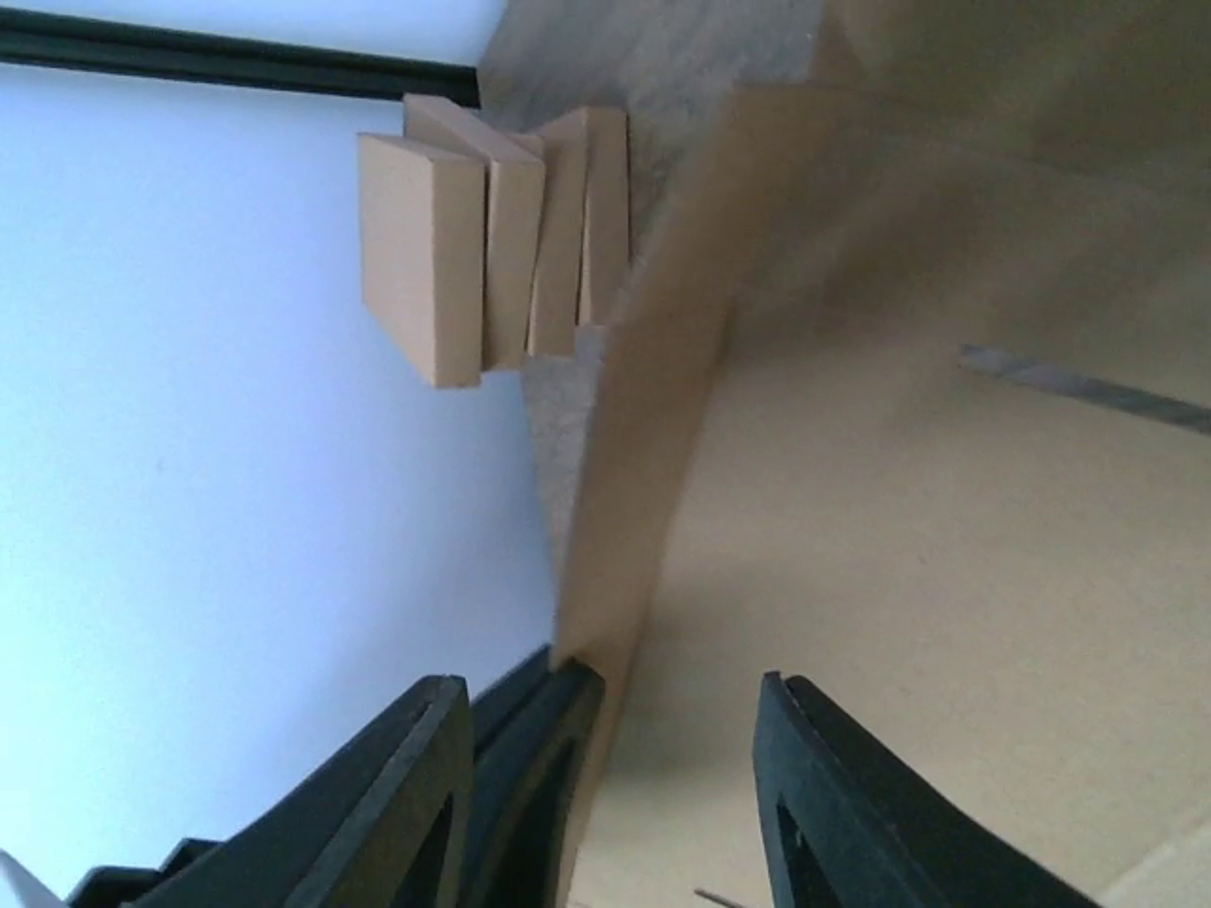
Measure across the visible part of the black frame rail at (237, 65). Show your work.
Physical size ≈ 4.0 cm
Edge pixels: (235, 85), (241, 38)
Apparent size = √((241 - 235)² + (85 - 38)²) = 47 px
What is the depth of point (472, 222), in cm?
41.4
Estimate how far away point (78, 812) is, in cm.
55.2
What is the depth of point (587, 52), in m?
0.496
